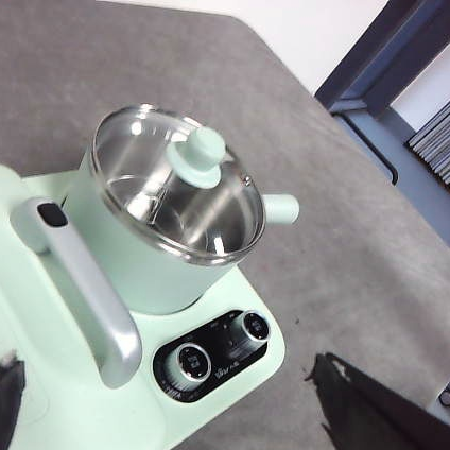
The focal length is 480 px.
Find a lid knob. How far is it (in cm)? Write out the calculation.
Position in the image: (195, 158)
Edges: (188, 136), (215, 185)
Apparent span = sqrt((215 - 188)**2 + (185 - 136)**2) = 56 px
True span ~ 4.1 cm
Depth = focal length * true span / apparent span = 480 * 4.1 / 56 = 35.1 cm
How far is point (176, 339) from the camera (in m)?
0.403
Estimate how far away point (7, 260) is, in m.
0.334
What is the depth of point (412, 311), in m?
0.705
